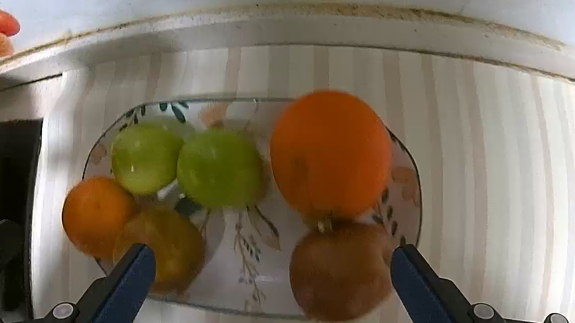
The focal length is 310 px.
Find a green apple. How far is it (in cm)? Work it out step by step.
Location: (220, 166)
Edge pixels: (177, 169), (263, 166)
Size in pixels = sqrt((263 - 177)**2 + (169 - 166)**2) = 86 px
Real size ~ 5.7 cm
Distance = focal length * real size / size in pixels = 310 * 5.7 / 86 = 20.5 cm
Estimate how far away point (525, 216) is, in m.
0.21
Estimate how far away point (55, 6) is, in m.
0.20
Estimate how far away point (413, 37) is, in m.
0.23
